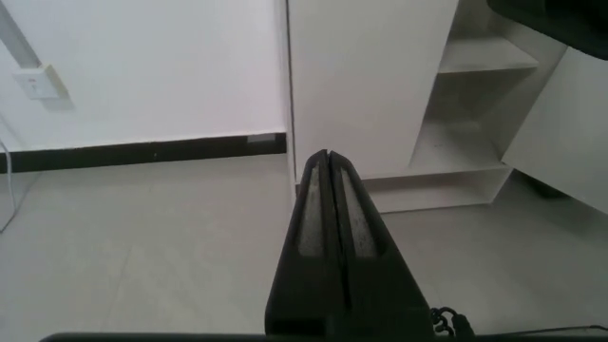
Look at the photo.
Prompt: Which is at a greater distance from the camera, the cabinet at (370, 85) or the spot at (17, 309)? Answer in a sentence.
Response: Checking the cabinet at (370, 85) against the spot at (17, 309), the farther from the camera turns out to be the spot at (17, 309).

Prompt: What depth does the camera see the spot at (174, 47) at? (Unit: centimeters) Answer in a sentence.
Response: Relative to the camera, the spot at (174, 47) sits at a depth of 55.9 centimeters.

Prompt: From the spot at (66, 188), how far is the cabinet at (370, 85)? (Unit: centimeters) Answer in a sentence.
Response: From the spot at (66, 188) to the cabinet at (370, 85) it is 66.7 centimeters.

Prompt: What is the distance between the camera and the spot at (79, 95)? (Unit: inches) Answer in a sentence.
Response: The spot at (79, 95) sits 23.5 inches from the camera.

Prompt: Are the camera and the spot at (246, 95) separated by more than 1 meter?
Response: No.

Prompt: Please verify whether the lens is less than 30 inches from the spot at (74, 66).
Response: Yes.

